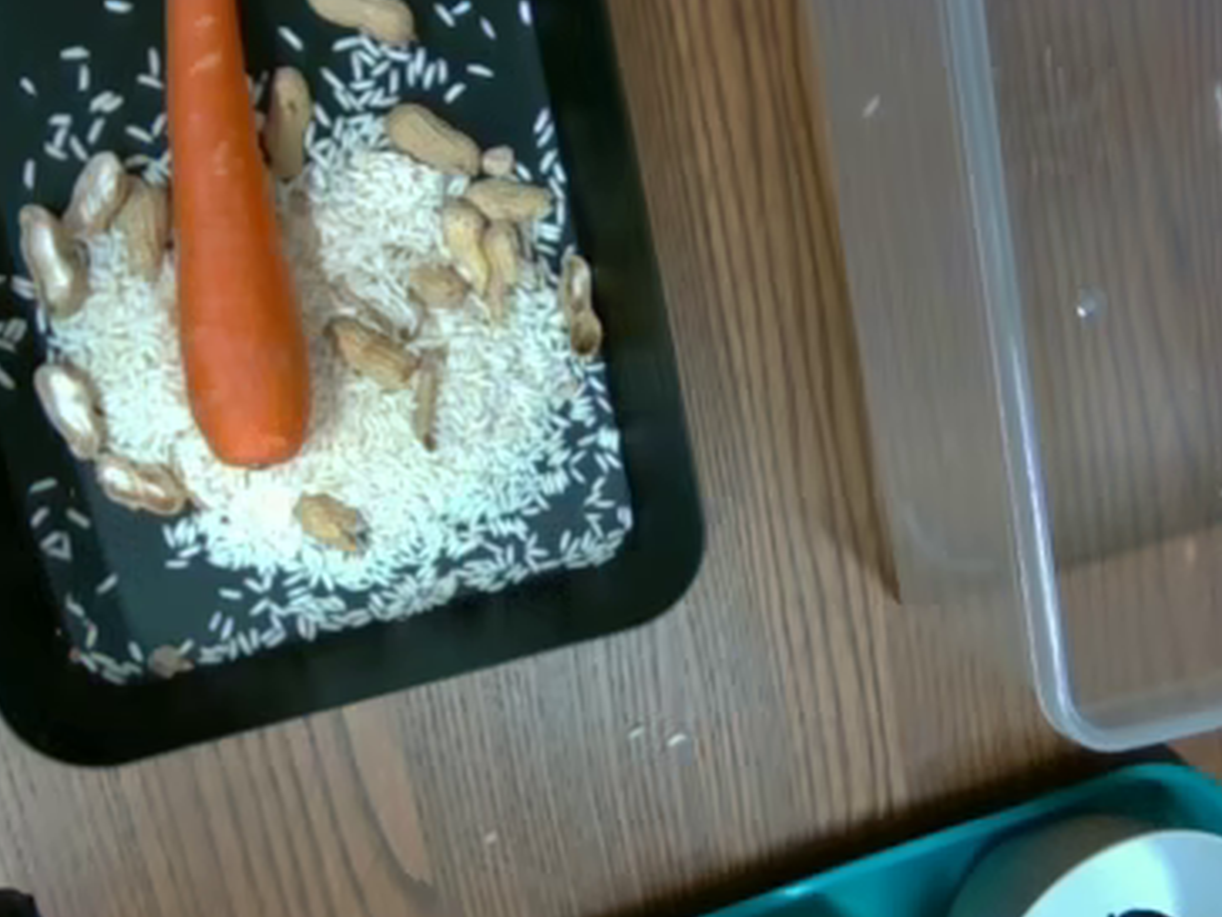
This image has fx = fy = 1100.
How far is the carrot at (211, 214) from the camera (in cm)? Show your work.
Actual size ≈ 2.3 cm
Edge pixels: (175, 219), (271, 206)
Size in the image = √((271 − 175)² + (219 − 206)²) = 97 px
Depth = focal length × actual size ÷ size in the image = 1100 × 2.3 ÷ 97 = 26.1 cm
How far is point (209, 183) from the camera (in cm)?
26.6
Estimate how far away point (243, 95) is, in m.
0.270
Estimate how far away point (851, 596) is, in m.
0.352
